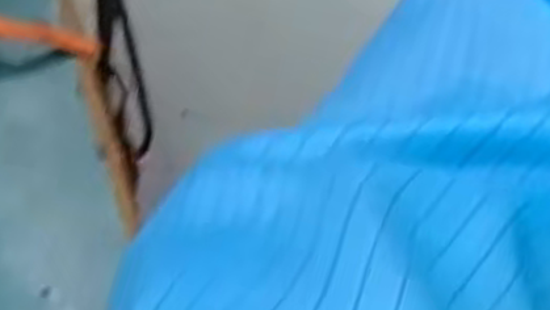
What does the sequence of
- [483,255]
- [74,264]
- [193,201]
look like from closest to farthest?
1. [483,255]
2. [193,201]
3. [74,264]

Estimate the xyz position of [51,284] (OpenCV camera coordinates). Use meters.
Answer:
(-0.056, 0.032, 0.253)

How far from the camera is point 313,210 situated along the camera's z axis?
0.546 ft

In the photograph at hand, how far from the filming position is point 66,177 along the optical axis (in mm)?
266

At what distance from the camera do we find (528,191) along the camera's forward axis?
0.652ft

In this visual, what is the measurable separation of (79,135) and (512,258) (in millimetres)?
139

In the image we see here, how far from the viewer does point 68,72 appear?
0.277 m

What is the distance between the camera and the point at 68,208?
0.263 meters

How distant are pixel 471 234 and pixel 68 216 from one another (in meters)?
0.127

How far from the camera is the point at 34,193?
0.265 metres

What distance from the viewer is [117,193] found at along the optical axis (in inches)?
10.45

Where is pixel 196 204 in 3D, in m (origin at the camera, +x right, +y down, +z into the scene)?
(-0.014, 0.009, 0.187)

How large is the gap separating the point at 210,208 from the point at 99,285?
0.270ft

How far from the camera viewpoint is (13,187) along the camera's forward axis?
0.872 feet

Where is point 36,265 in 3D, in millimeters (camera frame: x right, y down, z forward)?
(-60, 28, 256)

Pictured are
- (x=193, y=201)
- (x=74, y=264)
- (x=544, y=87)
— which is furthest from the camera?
(x=74, y=264)

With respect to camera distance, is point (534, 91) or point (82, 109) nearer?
point (534, 91)

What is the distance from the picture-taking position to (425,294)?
0.148 meters

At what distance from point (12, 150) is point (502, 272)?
0.494ft

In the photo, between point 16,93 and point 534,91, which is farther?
point 16,93

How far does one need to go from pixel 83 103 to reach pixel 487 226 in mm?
139

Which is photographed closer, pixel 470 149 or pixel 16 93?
pixel 470 149

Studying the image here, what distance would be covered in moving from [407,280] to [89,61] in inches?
6.07
